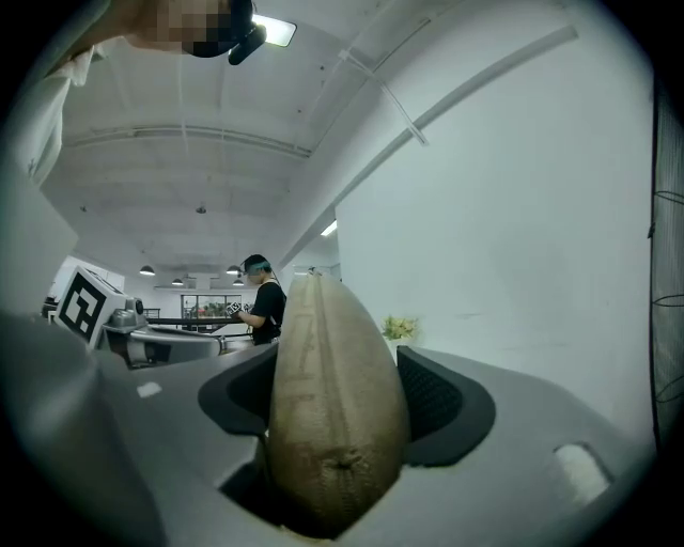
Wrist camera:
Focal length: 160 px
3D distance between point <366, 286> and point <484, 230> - 79.7 centimetres
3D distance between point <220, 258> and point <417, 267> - 700.3 centimetres
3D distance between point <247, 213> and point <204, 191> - 118.0 centimetres
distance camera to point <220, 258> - 547.6 centimetres
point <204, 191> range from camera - 247.6 centimetres
